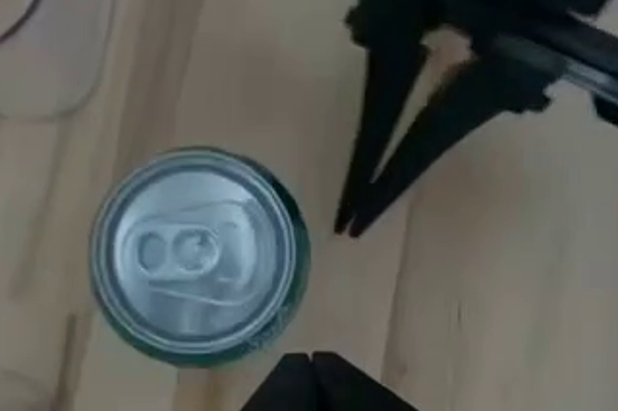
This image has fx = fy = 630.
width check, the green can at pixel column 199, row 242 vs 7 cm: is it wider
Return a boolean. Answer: false
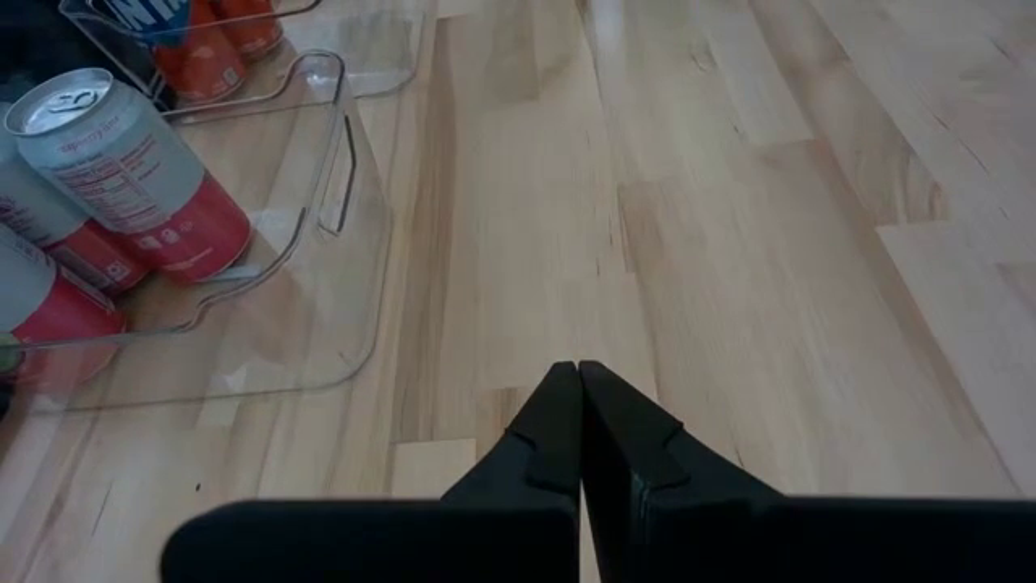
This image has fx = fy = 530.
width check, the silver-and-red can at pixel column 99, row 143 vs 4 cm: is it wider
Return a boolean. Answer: true
